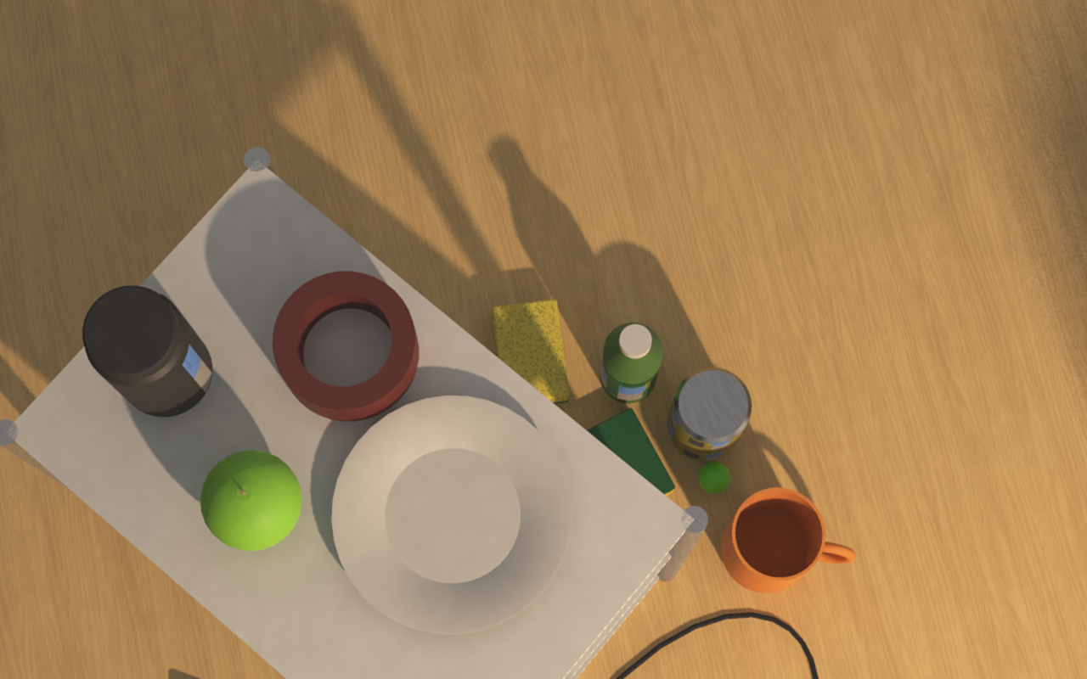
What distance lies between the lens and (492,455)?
1.508 meters

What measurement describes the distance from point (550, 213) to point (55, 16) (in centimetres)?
56.9

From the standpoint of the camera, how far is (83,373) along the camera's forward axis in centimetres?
152.9

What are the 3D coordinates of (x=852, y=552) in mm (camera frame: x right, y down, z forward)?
(291, 202, 1770)

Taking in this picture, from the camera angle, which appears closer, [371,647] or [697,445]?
[371,647]

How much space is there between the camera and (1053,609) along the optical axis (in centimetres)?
184.4

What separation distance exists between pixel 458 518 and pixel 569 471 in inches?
3.82

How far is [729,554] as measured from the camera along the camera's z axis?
5.873ft

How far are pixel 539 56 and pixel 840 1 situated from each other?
32.6 centimetres

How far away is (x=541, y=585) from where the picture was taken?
1.474m

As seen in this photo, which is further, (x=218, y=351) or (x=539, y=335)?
(x=539, y=335)

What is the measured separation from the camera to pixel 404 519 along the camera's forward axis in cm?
149.7

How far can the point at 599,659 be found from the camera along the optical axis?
1833 millimetres

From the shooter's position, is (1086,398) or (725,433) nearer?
(725,433)

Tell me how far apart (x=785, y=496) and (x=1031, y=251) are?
15.42 inches

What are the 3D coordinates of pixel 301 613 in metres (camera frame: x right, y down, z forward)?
(-0.192, 0.217, 1.484)

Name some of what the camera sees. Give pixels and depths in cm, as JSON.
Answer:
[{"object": "bottle", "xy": [631, 362], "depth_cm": 176.7}, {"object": "plate", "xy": [452, 514], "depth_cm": 149.8}]

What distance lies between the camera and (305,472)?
151.0 centimetres
